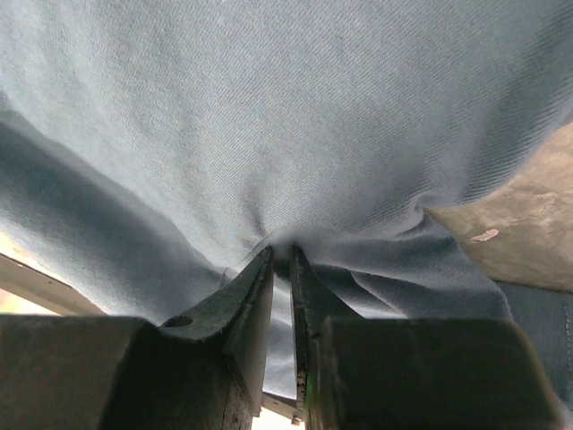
The estimated depth of pixel column 518, row 196 from the camera is ten centimetres.
The estimated depth of pixel column 521, row 290 from the camera is twelve centimetres.
The picture puts pixel column 327, row 301 at a depth of nine centimetres.
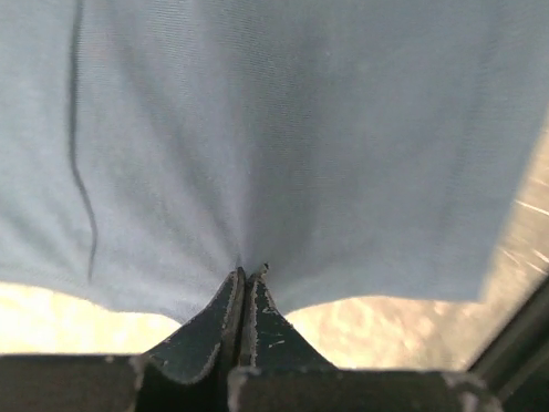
The estimated depth of pixel column 371, row 237 from the camera is eighteen centimetres.
The estimated depth of pixel column 266, row 312 from the camera is ten centimetres.
The picture puts pixel column 423, row 348 at a depth of twenty centimetres.
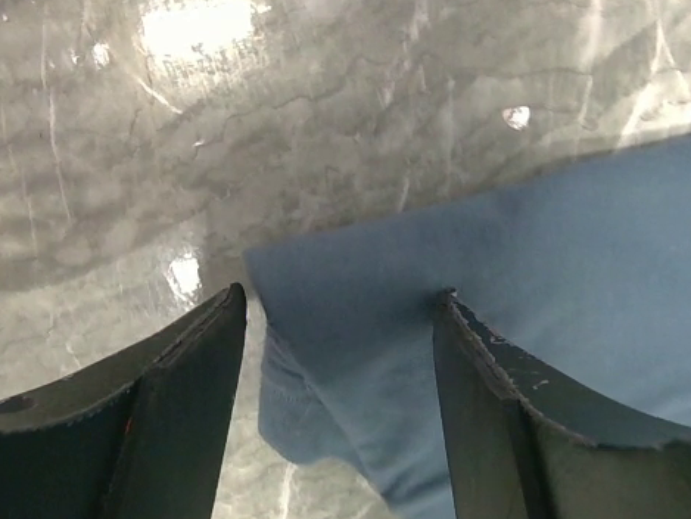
The estimated depth of pixel column 626, row 403 from the camera is nineteen centimetres.
The estimated depth of pixel column 641, row 404 from the camera is nineteen centimetres.
The picture puts pixel column 89, row 65 at a depth of fourteen centimetres.
